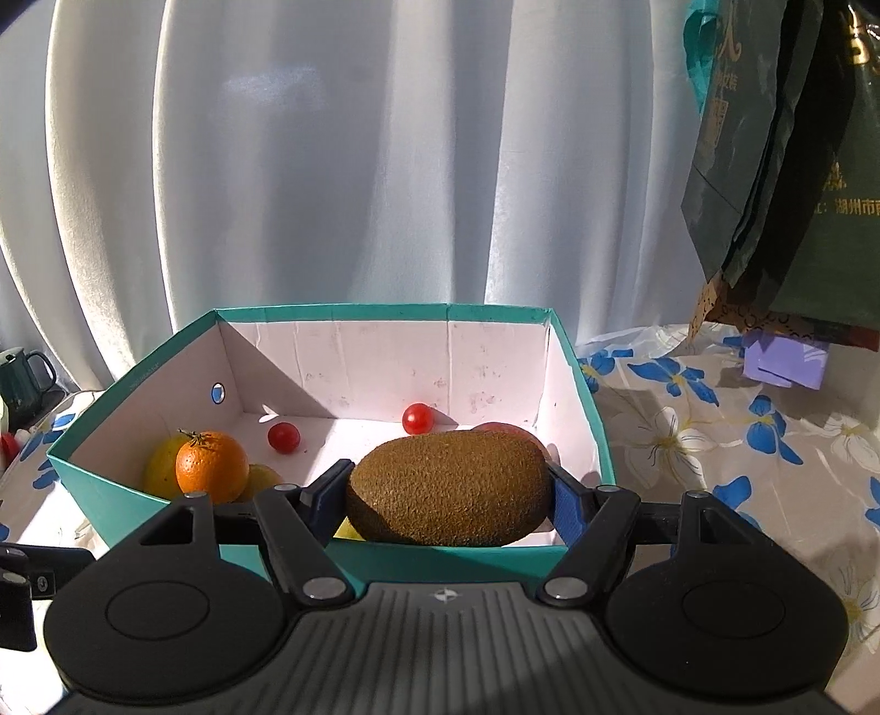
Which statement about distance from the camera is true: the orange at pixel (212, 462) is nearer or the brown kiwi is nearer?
the brown kiwi is nearer
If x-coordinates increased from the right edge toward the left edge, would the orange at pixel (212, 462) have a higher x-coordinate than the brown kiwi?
yes
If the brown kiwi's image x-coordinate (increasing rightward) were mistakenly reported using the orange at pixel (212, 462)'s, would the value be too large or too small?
too small
